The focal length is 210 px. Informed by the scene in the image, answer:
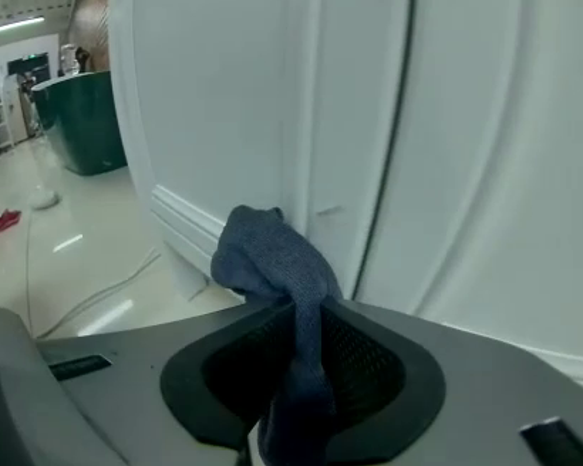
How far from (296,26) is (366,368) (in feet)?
0.517

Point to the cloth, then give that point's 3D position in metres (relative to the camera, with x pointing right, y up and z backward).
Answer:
(272, 256), at (-0.010, -0.012, -0.111)

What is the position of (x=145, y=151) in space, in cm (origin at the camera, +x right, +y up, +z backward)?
(-18.4, 9.3, -22.9)

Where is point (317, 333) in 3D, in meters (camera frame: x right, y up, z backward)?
(0.013, -0.051, -0.108)

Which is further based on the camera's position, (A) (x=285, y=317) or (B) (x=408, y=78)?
(A) (x=285, y=317)

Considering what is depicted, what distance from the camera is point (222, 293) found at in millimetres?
455

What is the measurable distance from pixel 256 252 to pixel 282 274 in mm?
18

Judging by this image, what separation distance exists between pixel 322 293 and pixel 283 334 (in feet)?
0.087

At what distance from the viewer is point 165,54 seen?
0.135m

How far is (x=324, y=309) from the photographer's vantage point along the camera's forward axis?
4.07 inches

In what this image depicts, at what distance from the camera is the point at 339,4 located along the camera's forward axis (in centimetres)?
6.0

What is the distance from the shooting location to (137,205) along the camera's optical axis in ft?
2.430

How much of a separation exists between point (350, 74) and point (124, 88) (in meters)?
0.276

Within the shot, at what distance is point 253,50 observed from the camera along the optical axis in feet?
0.310

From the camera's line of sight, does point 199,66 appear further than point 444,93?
Yes

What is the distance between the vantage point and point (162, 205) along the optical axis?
242 mm

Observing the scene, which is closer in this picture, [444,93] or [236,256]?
[444,93]

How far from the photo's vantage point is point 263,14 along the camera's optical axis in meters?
0.080
